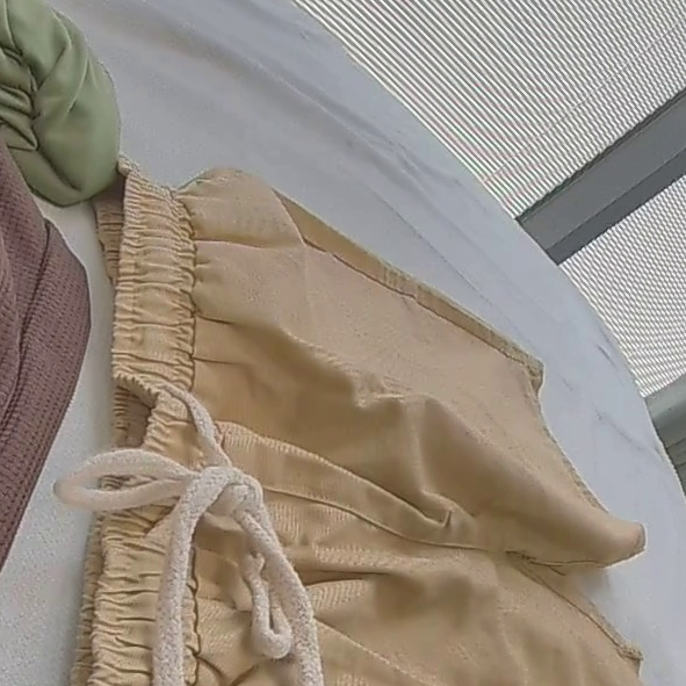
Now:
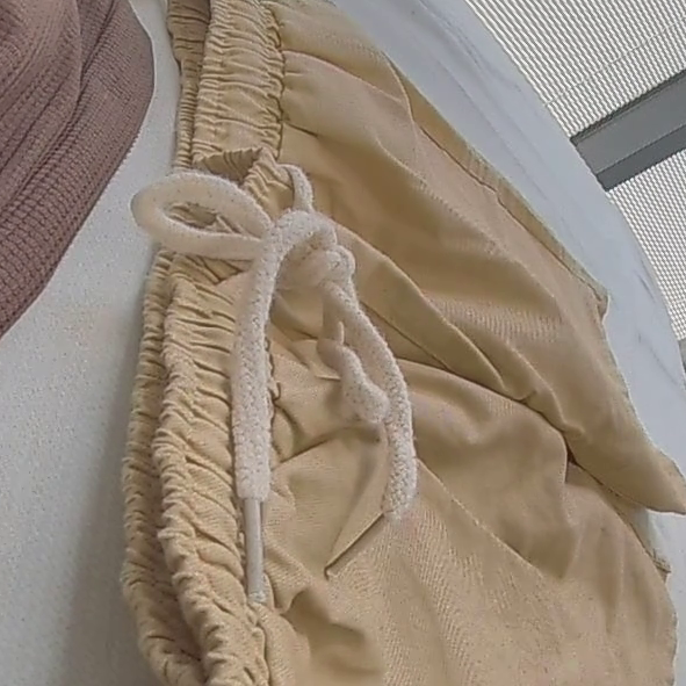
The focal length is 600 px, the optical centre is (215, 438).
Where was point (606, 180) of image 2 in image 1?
[560, 253]
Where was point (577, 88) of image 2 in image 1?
[531, 160]
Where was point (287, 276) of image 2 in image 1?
[208, 536]
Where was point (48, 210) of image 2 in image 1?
out of view
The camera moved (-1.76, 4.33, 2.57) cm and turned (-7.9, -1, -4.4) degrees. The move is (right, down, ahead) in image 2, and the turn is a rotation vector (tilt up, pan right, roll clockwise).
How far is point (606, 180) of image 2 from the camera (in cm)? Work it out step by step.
In image 1: (560, 253)
Lens distortion: too large to triangulate
Estimated depth ≈ 121.0 cm
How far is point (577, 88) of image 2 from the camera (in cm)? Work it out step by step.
In image 1: (531, 160)
Lens distortion: too large to triangulate
Estimated depth ≈ 115.1 cm
